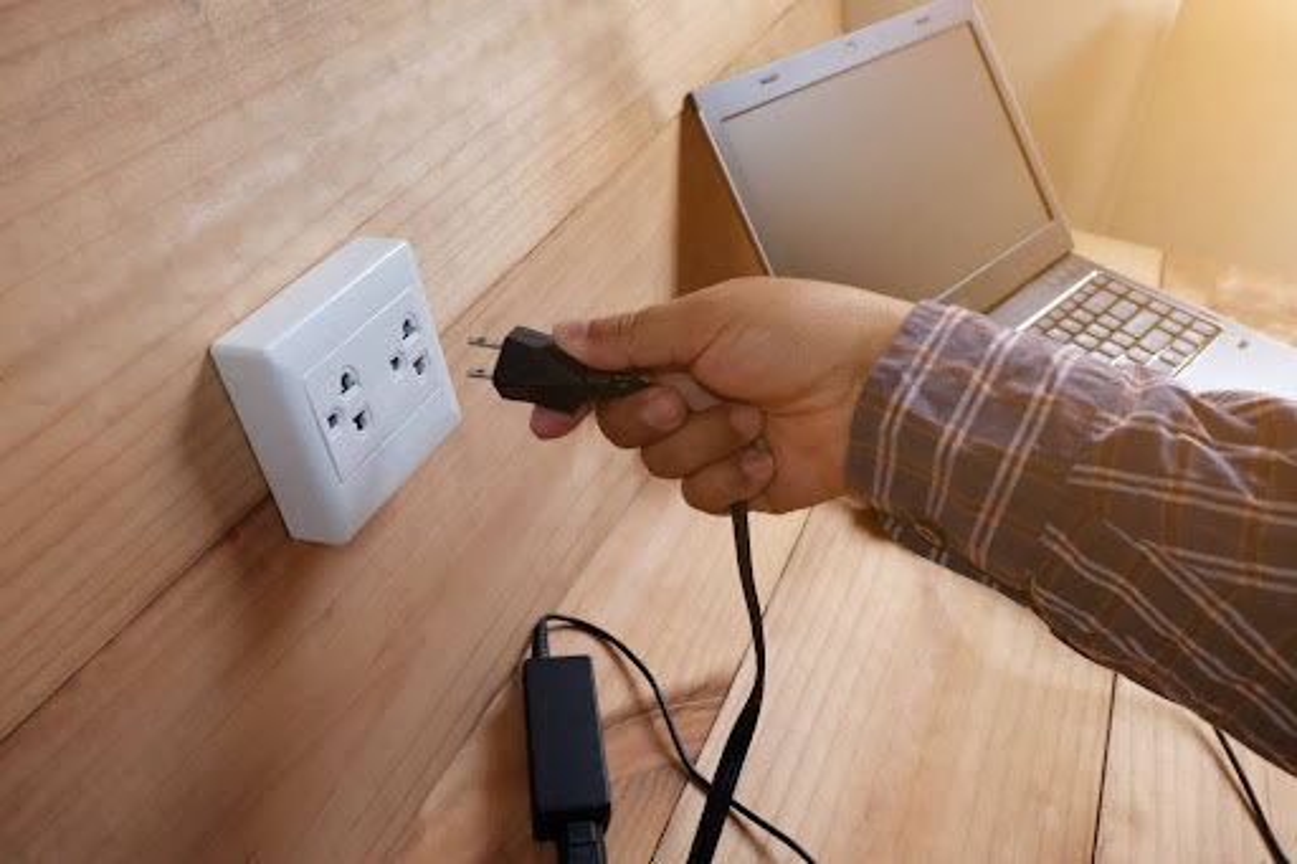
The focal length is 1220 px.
Prompt: how wide is the shirt cuff, more than 200 millimeters? True or false?
Response: False

Prompt: how wide is the adapter cable connector at 550,373, more than 14 millimeters? True or false?
Response: True

Prompt: Which lies at the greater depth: the shirt cuff or the laptop keyboard?
Response: The laptop keyboard

Prompt: What is the true 3D distance from the adapter cable connector at 550,373 to the laptop keyboard at 1126,325?
Response: 478 millimeters

Prompt: The adapter cable connector at 550,373 — real length?
Response: 75 millimeters

Prompt: What's the length of the vector from the black power adapter brick at 566,756 to the shirt cuff at 976,439?
Response: 234 millimeters

